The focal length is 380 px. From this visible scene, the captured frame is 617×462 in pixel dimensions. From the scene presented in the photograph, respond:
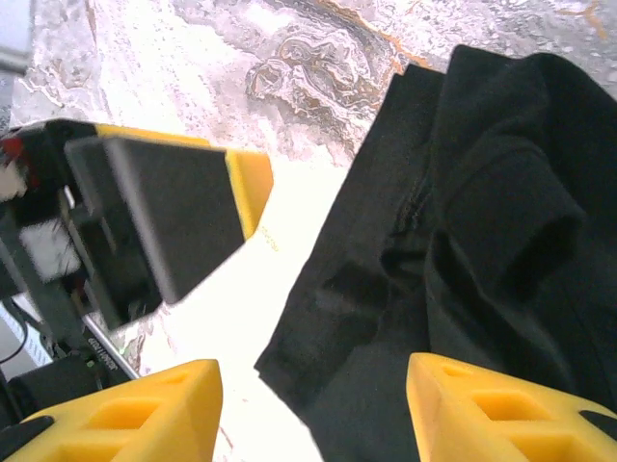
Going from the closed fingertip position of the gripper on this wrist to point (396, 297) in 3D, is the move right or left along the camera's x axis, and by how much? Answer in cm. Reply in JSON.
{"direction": "right", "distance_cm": 4.2}

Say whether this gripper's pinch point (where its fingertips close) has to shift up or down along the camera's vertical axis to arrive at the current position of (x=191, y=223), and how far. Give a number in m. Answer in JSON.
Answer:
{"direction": "up", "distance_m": 0.038}

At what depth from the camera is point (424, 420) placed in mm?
82

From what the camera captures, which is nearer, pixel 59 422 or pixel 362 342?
pixel 59 422

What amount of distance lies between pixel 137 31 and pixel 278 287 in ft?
0.72

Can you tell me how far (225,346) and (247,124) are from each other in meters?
0.16

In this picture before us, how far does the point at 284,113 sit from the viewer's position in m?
0.22

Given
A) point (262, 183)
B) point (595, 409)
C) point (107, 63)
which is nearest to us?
point (595, 409)

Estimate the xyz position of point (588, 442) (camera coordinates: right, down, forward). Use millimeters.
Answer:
(41, 31, 55)

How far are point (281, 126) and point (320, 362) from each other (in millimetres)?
145

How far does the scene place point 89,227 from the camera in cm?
11.7

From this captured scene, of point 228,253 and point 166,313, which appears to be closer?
point 228,253

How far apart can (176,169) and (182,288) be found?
1.60 inches

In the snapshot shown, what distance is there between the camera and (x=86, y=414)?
6.6 cm

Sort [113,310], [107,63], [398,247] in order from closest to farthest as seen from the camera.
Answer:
1. [113,310]
2. [398,247]
3. [107,63]

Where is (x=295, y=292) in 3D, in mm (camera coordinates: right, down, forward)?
(-9, 38, 233)

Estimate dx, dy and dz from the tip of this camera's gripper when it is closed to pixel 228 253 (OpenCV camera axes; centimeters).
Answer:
(-3.1, -2.7, 4.6)

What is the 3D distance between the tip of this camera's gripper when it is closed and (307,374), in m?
0.15

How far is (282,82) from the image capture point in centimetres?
22.1

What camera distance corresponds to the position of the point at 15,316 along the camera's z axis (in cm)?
43.7

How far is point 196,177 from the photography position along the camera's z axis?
124mm

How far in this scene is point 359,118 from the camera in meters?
0.20

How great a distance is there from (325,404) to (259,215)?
136 millimetres

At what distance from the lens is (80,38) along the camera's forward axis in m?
0.32

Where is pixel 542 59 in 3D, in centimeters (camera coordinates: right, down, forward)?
(8.3, -6.2, 13.4)

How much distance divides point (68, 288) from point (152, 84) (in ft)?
0.67

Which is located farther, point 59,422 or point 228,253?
point 228,253
